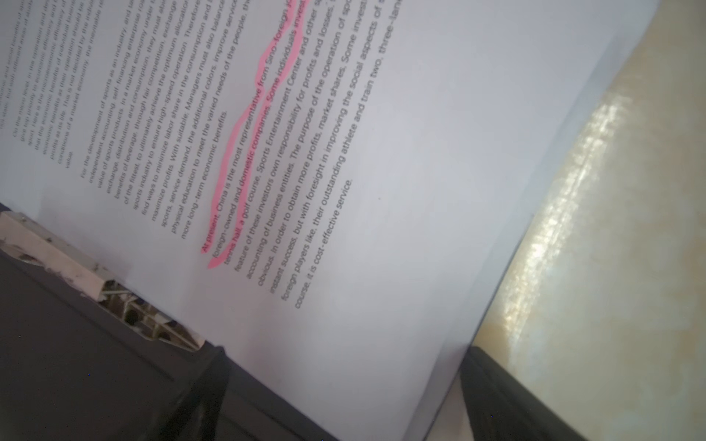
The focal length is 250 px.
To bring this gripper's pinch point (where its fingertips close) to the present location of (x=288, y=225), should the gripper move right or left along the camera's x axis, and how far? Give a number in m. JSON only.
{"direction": "left", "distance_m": 0.022}

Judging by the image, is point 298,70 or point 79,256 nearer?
point 298,70

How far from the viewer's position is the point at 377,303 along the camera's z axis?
9.3 centimetres

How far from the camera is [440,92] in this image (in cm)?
8.3

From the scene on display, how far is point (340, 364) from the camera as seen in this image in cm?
9.8

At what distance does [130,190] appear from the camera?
119 millimetres

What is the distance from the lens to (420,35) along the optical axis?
83mm

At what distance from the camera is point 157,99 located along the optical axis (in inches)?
4.38

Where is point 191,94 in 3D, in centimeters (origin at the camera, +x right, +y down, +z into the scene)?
(-6.6, -5.1, 10.7)

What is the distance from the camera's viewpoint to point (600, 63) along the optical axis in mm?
74

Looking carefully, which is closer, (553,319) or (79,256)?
(553,319)

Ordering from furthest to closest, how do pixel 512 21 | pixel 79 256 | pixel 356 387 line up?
pixel 79 256 > pixel 356 387 > pixel 512 21

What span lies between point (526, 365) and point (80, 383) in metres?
0.215

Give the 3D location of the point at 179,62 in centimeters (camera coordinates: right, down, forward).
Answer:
(-7.1, -6.4, 10.7)

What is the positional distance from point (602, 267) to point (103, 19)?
22.2cm

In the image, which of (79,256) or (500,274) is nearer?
(500,274)

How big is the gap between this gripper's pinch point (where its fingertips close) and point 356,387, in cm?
1.2

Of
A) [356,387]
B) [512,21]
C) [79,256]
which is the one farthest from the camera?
[79,256]

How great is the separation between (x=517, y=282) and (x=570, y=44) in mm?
71

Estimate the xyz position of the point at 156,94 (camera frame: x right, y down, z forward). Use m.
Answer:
(-0.085, -0.053, 0.111)

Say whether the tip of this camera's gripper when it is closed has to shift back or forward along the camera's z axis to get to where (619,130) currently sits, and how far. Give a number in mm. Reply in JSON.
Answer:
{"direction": "back", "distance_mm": 20}

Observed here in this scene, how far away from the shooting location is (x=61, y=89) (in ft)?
0.409

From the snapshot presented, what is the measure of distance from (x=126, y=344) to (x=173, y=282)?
0.145 ft

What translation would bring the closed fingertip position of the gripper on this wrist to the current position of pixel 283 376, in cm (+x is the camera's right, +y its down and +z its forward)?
(-2.5, 1.0, 1.0)

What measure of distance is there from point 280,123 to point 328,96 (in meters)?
0.021

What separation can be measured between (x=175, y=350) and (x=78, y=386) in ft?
0.242

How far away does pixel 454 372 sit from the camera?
9.0cm
